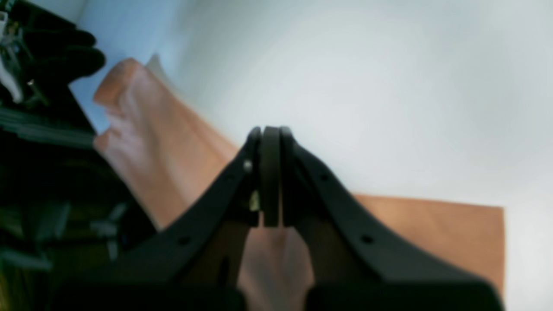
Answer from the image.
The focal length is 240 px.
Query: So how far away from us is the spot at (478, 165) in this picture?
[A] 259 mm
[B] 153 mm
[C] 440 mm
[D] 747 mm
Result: B
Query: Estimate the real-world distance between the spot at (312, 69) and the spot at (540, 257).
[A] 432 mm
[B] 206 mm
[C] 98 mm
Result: B
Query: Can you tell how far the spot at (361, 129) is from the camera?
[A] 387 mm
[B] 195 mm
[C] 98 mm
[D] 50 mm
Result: B
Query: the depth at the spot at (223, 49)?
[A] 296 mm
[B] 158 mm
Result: A
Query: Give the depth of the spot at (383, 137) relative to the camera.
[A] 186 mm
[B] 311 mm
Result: A
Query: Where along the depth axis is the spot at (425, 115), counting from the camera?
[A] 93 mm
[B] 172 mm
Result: B
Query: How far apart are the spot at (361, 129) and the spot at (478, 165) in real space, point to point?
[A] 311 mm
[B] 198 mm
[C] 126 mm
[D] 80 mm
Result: D
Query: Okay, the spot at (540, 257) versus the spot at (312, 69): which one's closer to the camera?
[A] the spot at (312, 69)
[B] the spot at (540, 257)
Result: B
